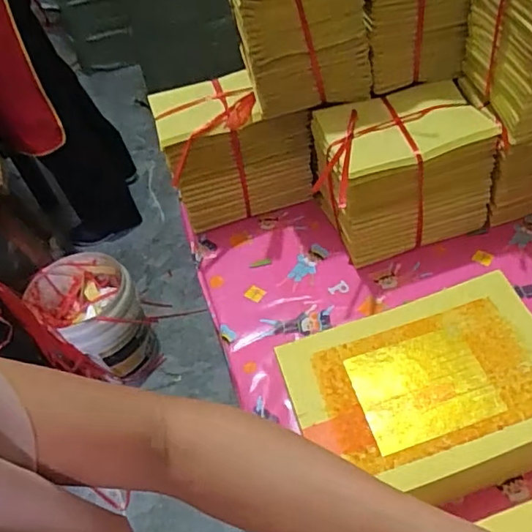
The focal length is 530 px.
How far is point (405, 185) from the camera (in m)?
0.54
